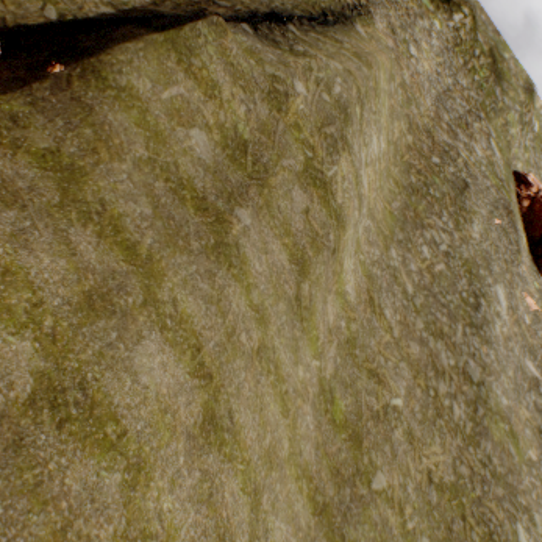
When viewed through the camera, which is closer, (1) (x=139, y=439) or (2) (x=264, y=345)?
(1) (x=139, y=439)

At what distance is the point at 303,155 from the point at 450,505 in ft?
51.8

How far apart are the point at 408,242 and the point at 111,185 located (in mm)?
19829

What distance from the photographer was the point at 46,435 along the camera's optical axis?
29.4 feet

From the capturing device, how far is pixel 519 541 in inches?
904

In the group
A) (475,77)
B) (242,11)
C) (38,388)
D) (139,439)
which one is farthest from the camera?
(475,77)

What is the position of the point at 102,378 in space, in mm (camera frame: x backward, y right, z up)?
(-10177, -3494, -2231)

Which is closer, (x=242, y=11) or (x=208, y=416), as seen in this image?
(x=208, y=416)

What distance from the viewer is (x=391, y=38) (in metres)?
39.4

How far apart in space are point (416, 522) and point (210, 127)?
16.6 meters

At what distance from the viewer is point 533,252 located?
1749 inches

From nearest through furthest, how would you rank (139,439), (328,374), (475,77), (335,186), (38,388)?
(38,388) < (139,439) < (328,374) < (335,186) < (475,77)

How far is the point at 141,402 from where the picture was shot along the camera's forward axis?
10.6 meters

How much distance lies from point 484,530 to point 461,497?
1.66 metres

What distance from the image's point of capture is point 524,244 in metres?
43.0

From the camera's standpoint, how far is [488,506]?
74.5ft

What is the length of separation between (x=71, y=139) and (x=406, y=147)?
26.7 metres

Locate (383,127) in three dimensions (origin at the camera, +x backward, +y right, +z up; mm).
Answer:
(-29451, 6506, 8355)

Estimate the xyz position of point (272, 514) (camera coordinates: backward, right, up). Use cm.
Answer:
(-1372, 2, -671)

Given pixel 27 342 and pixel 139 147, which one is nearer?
pixel 27 342

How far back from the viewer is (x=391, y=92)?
3213 cm

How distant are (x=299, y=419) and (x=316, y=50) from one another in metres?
17.7

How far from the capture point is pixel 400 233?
93.3 ft
